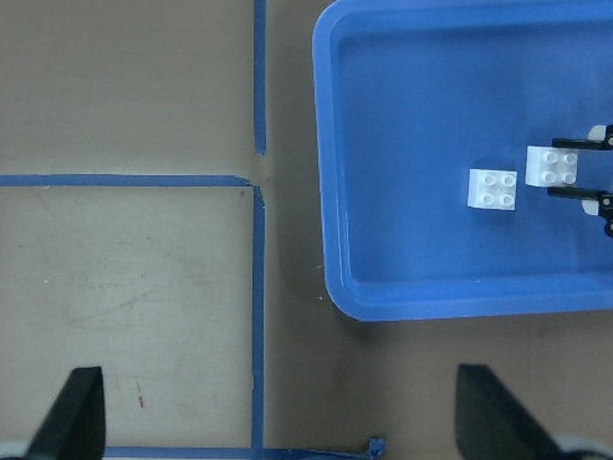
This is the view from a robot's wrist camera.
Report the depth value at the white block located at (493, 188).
Maybe 0.48 m.
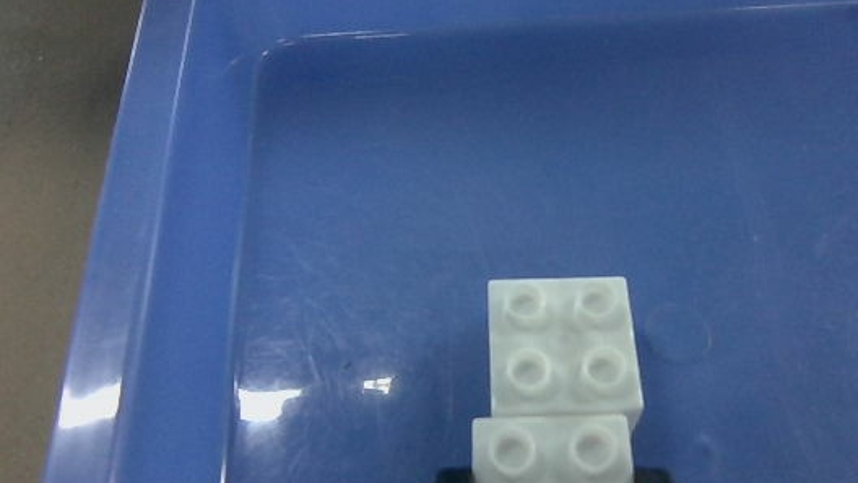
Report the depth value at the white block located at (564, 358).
Maybe 0.16 m.
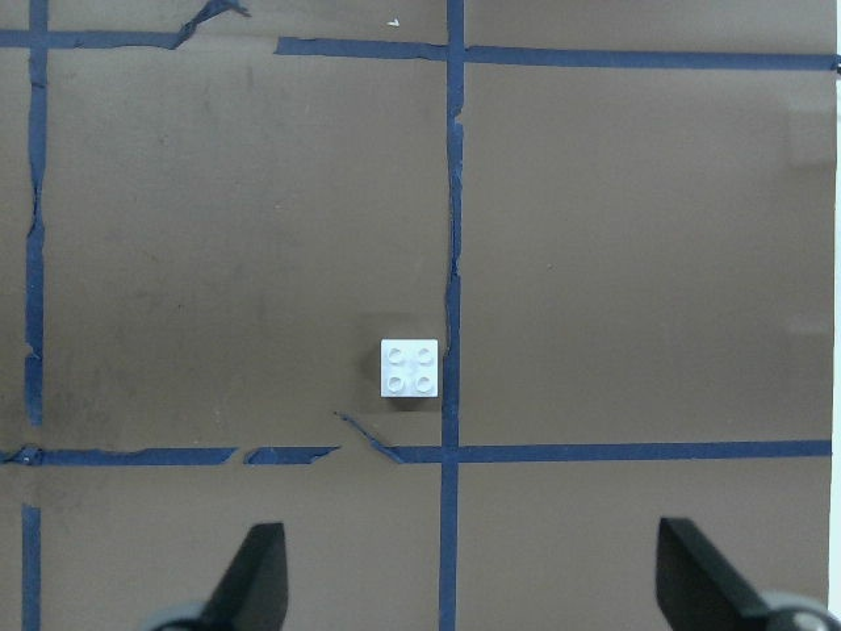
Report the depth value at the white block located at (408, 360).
Maybe 0.34 m.
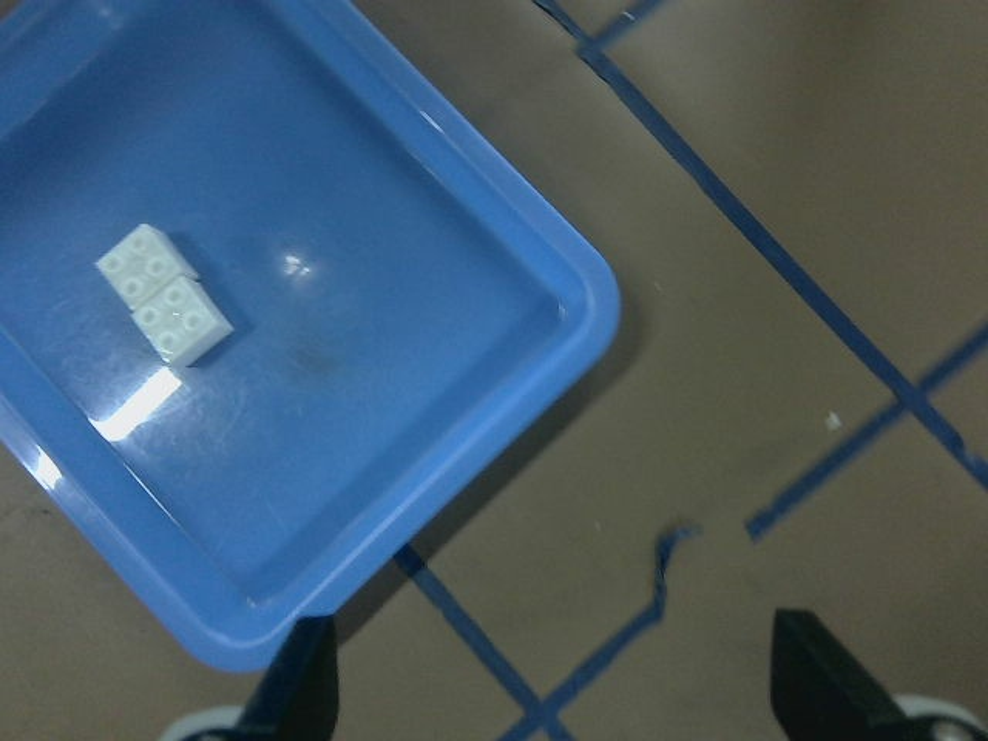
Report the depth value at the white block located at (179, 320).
Maybe 0.35 m.
